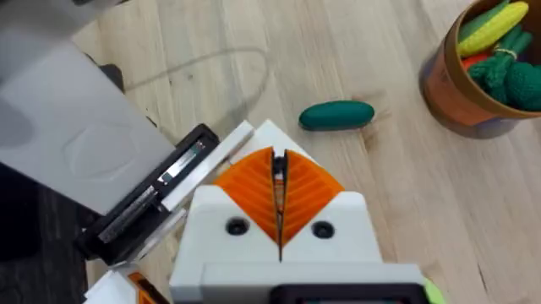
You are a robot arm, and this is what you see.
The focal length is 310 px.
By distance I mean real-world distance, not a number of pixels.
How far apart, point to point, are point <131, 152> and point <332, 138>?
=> 27.6cm
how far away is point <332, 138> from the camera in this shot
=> 39.8cm
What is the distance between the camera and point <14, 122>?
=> 12.6cm
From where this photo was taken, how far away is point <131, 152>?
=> 16.8cm
